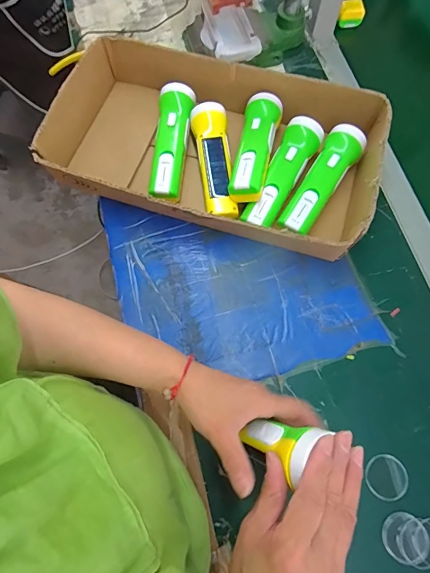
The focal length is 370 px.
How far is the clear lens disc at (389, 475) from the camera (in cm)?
41.9
